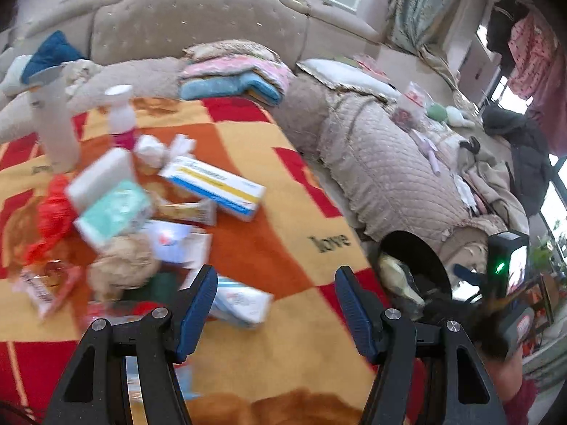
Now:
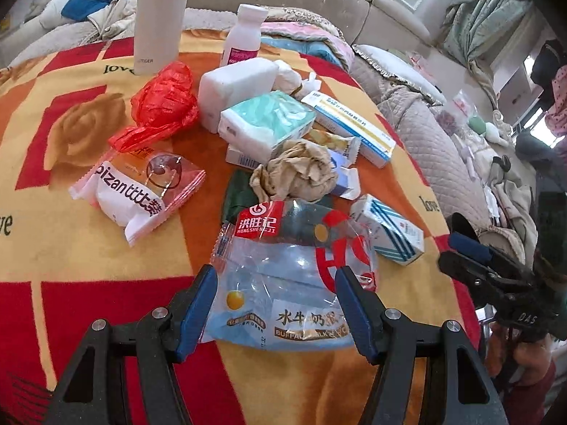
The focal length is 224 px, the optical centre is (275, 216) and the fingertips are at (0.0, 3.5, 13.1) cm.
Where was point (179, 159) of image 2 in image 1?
[60, 263]
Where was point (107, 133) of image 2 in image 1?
[34, 236]
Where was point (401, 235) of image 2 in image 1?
[227, 308]
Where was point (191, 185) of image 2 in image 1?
[71, 279]
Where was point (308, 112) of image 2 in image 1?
[141, 199]
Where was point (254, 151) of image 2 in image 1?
[96, 250]
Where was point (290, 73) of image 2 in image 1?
[149, 149]
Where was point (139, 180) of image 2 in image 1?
[41, 280]
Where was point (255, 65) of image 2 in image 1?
[105, 162]
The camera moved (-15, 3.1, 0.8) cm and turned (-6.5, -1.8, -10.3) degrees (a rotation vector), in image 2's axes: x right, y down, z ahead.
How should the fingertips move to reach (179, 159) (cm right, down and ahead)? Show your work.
Same point in image 1: (60, 263)
Lens distortion: too large to triangulate
Estimated depth ≈ 13.9 cm
Right of the camera ≈ -6.6 cm
Down from the camera ≈ -3.9 cm
Offset = (right, down, depth) - fingertips = (-6.6, -3.9, 13.9) - (0.0, 3.5, 13.1) = (-6.6, -7.4, 0.8) cm
If I closed now, would that point be between the fingertips? no
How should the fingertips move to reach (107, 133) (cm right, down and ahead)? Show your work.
Same point in image 1: (34, 236)
Lens distortion: too large to triangulate
Estimated depth ≈ 15.7 cm
Right of the camera ≈ -16.0 cm
Down from the camera ≈ -7.9 cm
Offset = (right, down, depth) - fingertips = (-16.0, -7.9, 15.7) - (0.0, 3.5, 13.1) = (-16.0, -11.4, 2.6) cm
If I closed now, would that point be between the fingertips? no
